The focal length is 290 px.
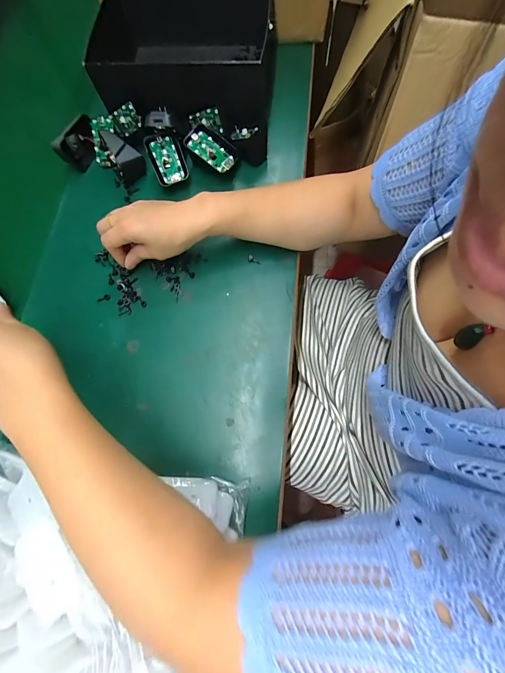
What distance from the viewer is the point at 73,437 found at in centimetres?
20.1

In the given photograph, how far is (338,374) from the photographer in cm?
43.9

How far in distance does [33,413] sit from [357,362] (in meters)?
0.38

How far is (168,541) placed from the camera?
0.18m

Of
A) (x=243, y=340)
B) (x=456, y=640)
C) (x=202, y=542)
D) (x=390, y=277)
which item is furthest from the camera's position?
(x=243, y=340)

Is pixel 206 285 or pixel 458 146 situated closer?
pixel 458 146

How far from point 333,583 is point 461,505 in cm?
7.3

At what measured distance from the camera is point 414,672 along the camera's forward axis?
108 millimetres

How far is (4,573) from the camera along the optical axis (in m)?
0.24

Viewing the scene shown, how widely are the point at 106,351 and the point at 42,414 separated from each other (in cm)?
16.3

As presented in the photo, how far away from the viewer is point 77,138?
427 mm

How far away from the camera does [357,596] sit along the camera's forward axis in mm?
131

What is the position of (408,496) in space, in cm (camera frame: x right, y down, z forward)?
(9.7, 9.9, 18.0)

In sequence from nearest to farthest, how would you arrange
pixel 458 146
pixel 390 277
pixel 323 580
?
pixel 323 580, pixel 458 146, pixel 390 277

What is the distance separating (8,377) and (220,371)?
194 millimetres

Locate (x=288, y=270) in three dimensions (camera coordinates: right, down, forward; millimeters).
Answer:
(47, -84, 371)

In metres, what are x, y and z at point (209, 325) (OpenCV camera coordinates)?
(-0.054, -0.014, 0.363)

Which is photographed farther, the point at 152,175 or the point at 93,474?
the point at 152,175

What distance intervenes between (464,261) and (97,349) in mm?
373

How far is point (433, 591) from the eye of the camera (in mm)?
118

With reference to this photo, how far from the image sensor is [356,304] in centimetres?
48.7

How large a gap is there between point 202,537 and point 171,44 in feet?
2.30

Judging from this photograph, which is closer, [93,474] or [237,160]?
[93,474]
